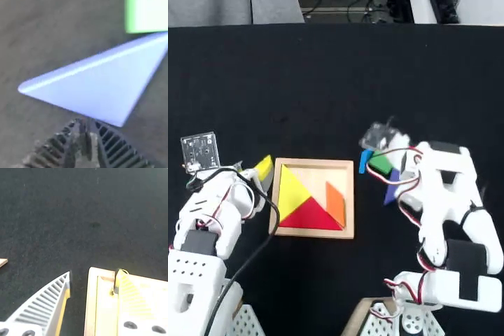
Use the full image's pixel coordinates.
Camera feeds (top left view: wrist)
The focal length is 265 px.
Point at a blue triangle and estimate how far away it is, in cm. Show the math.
Pixel: (98, 89)
Edges: (94, 55), (121, 126)
Size in pixels = sqrt((121 - 94)^2 + (126 - 55)^2) = 76 px
Physical size ≈ 3.5 cm
Depth = focal length * physical size / size in pixels = 265 * 3.5 / 76 = 12.2 cm
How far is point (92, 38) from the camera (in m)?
0.113
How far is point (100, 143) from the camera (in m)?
0.105
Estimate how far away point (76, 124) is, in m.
0.121
